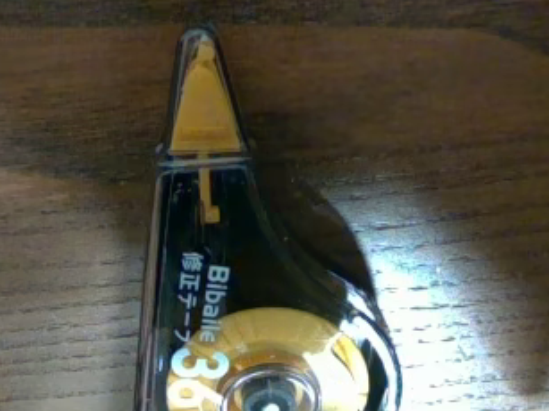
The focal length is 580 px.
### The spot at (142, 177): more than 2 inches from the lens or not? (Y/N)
Y.

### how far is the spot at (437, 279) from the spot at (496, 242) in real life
0.4 inches.

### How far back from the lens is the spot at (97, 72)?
2.8 inches.

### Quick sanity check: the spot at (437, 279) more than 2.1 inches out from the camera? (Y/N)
Y.

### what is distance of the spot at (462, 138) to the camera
3.0 inches.

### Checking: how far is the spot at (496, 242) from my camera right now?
3.3 inches.

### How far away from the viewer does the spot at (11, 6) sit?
2.6 inches.

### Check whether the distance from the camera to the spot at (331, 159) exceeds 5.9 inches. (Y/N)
N.

